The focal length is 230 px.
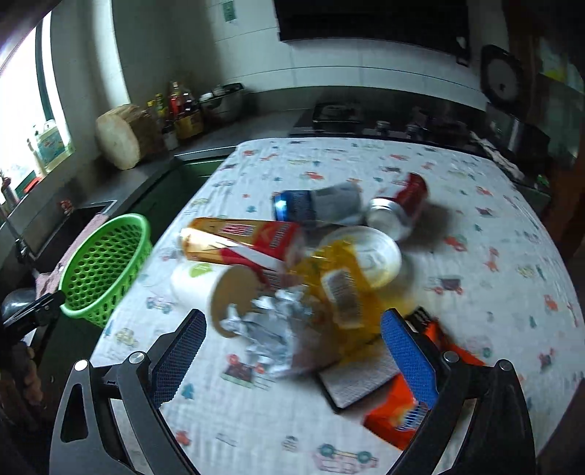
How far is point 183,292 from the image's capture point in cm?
20.0

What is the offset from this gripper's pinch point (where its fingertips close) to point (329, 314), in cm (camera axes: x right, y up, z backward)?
(2.7, -1.3, -3.2)

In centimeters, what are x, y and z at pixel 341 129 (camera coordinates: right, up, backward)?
(17.8, 43.0, -71.4)

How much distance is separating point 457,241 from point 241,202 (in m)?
0.356

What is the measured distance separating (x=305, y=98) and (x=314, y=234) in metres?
0.955

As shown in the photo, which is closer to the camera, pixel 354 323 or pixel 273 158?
pixel 354 323

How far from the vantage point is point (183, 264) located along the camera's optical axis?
222 millimetres

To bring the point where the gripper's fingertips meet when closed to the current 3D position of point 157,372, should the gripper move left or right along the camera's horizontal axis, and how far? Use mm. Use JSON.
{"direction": "left", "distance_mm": 48}

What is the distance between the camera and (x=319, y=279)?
17.7cm

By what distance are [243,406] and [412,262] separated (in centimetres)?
24.6

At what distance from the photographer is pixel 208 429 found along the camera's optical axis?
0.147m

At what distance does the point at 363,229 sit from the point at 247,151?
42.9 centimetres

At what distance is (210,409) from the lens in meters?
0.162

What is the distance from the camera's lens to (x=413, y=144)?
1.673 ft

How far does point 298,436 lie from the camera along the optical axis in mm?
141

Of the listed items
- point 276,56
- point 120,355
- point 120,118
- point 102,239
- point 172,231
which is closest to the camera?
point 120,355

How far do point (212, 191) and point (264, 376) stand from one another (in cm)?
37.1

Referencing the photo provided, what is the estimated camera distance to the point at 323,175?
416 mm

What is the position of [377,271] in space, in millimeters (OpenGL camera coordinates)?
(98, -26, -244)

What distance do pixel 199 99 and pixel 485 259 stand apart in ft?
3.872

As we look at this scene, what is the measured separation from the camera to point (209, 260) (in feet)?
0.781

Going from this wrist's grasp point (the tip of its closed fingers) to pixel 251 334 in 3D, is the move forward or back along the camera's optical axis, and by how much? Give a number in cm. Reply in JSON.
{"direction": "forward", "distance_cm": 3.1}

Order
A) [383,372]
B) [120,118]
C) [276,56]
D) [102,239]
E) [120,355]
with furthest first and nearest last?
[276,56], [120,118], [102,239], [120,355], [383,372]

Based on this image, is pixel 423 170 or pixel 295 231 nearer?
pixel 295 231

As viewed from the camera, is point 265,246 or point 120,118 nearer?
point 265,246

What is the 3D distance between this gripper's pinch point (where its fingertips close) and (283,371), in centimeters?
6.4

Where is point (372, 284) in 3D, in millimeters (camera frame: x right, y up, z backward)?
(86, -39, -229)
